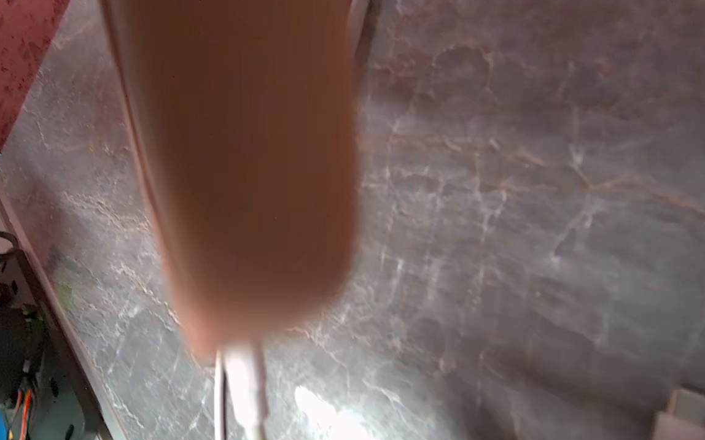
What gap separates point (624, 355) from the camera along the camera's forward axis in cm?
13.3

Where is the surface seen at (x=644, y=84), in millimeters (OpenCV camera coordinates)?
(84, -37, 149)

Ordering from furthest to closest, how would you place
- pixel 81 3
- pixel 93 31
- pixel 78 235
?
pixel 81 3
pixel 93 31
pixel 78 235

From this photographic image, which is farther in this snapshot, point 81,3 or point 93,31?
point 81,3

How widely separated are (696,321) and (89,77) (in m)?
0.401

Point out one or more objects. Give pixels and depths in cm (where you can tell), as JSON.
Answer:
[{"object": "white charging cable", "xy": [255, 427]}, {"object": "loose plug", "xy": [679, 433], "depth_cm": 12.1}]

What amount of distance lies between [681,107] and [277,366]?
0.155 metres

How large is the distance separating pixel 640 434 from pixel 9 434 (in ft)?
1.101

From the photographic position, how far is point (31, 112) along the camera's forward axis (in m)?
0.374

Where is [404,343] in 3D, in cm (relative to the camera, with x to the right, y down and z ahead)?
(1.7, 4.2, 15.6)

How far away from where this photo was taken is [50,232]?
295 millimetres

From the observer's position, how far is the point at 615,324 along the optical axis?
135 millimetres

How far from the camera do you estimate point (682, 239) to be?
0.136 meters

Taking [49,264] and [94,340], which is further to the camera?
[49,264]

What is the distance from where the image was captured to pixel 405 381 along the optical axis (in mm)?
152

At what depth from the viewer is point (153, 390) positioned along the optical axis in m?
0.202

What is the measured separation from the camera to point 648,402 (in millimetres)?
128

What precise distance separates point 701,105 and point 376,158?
94 mm
